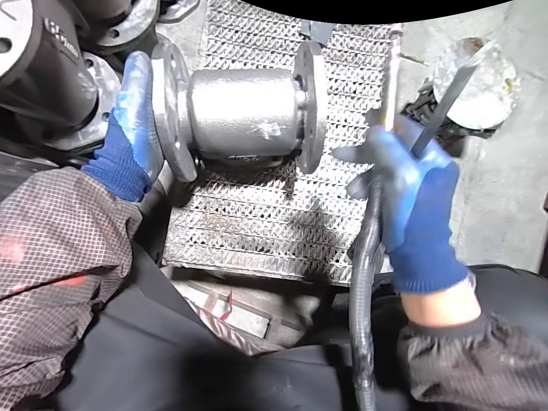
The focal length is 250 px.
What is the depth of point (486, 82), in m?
0.45
